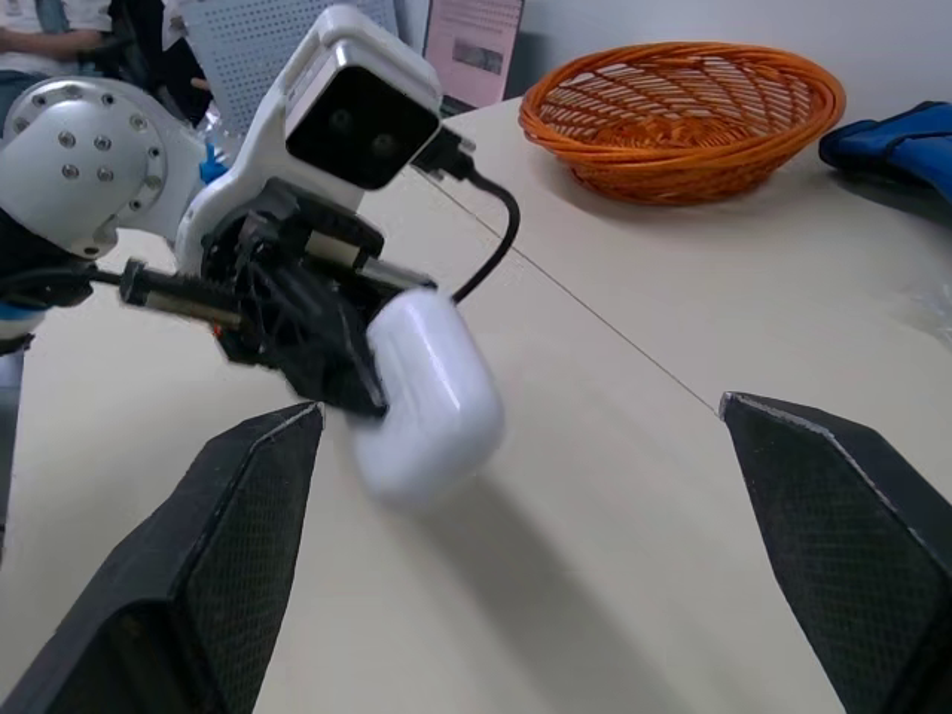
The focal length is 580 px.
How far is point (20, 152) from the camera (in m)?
0.209
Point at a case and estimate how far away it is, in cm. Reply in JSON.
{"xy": [429, 393], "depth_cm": 13.4}
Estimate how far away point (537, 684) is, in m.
0.227
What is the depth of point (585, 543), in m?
0.276
